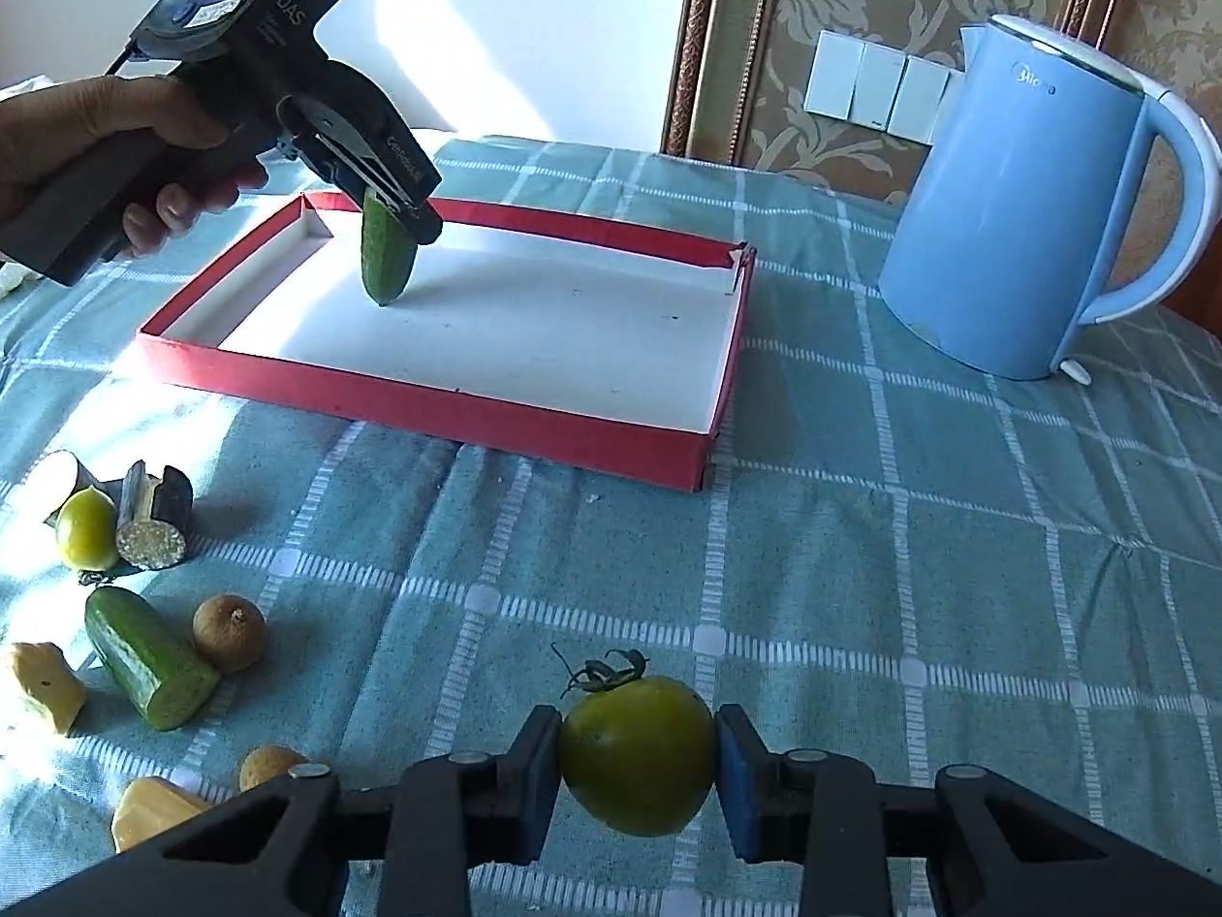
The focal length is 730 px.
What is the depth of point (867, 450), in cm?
36.7
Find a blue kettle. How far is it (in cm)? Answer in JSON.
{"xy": [1011, 230], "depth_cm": 37.6}
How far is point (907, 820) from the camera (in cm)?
8.7
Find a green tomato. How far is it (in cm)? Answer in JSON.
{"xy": [640, 745], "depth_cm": 12.9}
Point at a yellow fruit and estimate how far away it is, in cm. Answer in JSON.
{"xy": [85, 527], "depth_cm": 24.4}
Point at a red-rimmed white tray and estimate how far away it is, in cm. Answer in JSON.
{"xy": [570, 339], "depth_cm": 38.8}
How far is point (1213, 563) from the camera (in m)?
0.36
